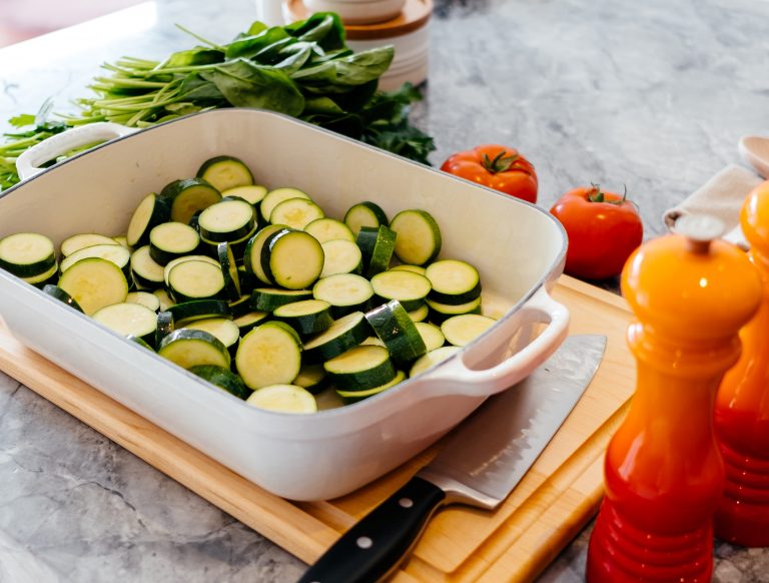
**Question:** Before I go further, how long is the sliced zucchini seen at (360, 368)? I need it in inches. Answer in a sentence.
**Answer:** Measured end to end, the sliced zucchini seen at (360, 368) is approximately 1.7 in.

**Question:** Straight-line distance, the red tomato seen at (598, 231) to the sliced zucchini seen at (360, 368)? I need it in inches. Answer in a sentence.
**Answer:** The distance of the red tomato seen at (598, 231) from the sliced zucchini seen at (360, 368) is about 11.2 in.

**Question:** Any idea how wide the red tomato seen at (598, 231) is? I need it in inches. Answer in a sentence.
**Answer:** The physical width of the red tomato seen at (598, 231) comes out to 2.9 in.

